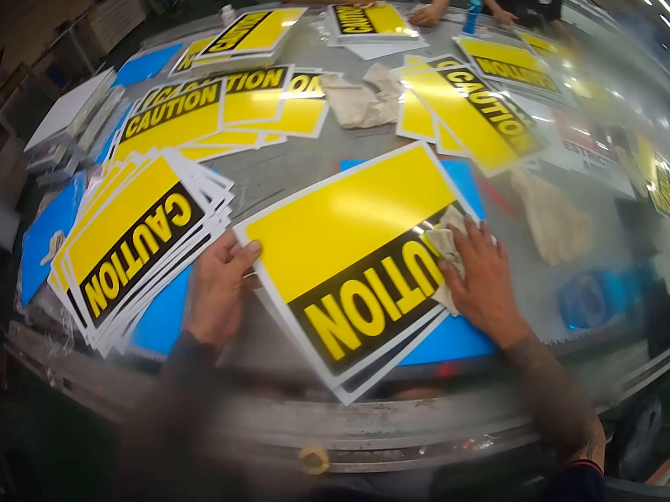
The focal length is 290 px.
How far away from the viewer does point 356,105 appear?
542 millimetres

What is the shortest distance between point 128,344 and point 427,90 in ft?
2.646

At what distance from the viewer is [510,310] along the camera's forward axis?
0.326m

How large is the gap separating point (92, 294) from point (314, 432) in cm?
48.4

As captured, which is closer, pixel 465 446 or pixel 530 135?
pixel 465 446

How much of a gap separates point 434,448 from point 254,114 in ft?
2.251

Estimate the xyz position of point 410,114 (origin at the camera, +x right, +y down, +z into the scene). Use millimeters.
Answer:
(156, -284, 529)

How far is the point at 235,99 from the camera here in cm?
58.1

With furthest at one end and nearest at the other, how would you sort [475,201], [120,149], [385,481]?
[120,149]
[475,201]
[385,481]

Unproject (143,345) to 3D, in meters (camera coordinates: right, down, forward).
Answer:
(-0.328, 0.160, 0.386)

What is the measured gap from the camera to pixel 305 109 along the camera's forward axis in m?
0.557

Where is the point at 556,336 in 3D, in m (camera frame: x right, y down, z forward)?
(0.369, 0.145, 0.355)

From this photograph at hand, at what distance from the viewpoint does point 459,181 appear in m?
0.469

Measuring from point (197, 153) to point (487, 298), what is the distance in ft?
1.924

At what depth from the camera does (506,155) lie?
1.612 feet

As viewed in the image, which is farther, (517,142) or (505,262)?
(517,142)

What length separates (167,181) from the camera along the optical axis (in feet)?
1.626

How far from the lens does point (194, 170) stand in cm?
50.4

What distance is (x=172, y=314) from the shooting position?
1.347 feet

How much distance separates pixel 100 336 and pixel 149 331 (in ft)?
0.424

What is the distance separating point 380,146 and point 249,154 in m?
0.256

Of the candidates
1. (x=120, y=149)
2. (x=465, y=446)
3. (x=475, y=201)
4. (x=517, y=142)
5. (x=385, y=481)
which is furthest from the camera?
(x=120, y=149)

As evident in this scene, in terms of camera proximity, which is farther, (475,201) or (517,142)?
(517,142)
